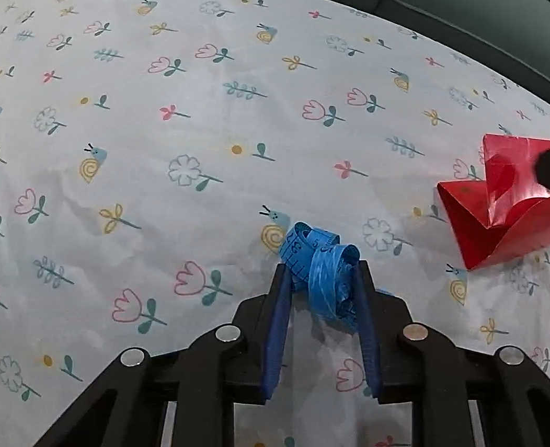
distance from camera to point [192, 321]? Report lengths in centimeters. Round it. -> ~12 centimeters
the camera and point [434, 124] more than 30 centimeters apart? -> No
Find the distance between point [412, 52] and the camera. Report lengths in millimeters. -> ~204 millimeters
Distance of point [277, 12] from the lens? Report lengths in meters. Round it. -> ~0.20 meters
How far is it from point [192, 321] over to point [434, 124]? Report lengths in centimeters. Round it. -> ~18 centimeters
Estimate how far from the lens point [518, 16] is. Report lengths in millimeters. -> ~426 millimeters
